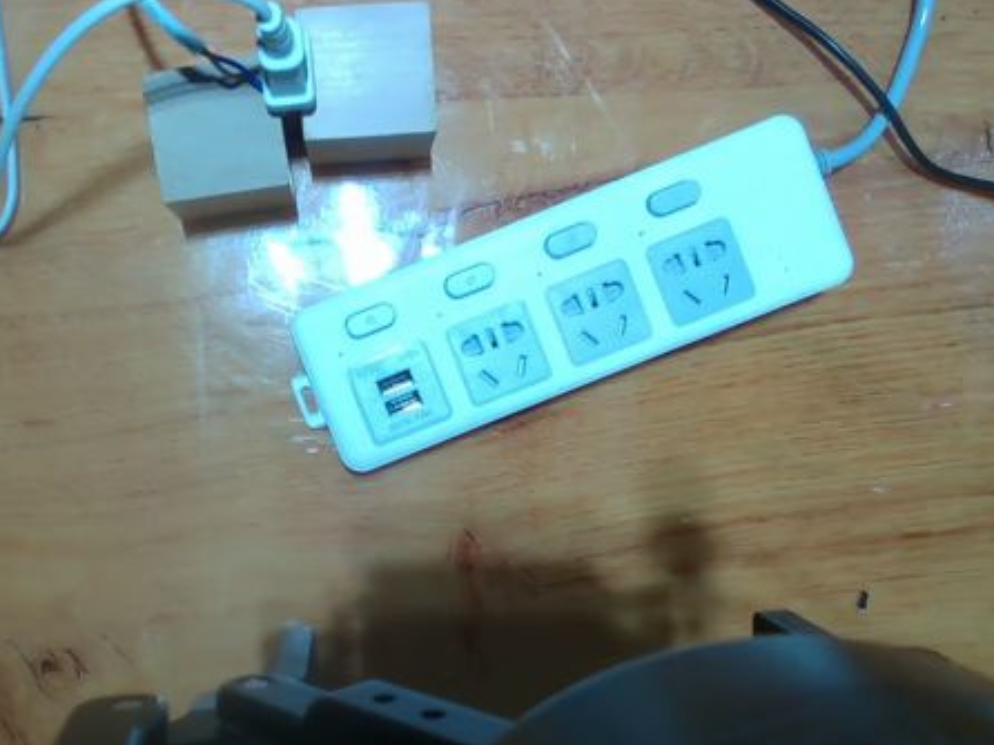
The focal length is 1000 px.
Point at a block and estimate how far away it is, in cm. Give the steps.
Position in the image: (371, 126)
Endpoints: (317, 86), (432, 79)
Size in the image = sqrt((432 - 317)^2 + (86 - 79)^2) = 115 px
Real size ≈ 4.3 cm
Distance = focal length * real size / size in the image = 1000 * 4.3 / 115 = 37.4 cm
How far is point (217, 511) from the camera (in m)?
0.429
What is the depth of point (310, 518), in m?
0.428
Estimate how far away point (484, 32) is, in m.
0.423
